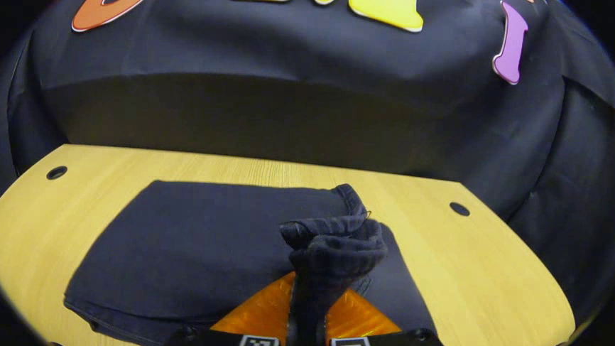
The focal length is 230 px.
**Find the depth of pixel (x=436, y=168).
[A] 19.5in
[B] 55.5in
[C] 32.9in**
A

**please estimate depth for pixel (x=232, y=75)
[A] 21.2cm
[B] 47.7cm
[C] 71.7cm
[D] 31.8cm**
D

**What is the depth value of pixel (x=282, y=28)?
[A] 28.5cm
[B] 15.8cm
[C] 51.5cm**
A

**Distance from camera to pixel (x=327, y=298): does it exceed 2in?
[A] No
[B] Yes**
B

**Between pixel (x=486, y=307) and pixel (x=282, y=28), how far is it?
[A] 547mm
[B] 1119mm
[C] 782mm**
A

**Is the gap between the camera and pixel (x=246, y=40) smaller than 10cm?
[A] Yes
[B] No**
B

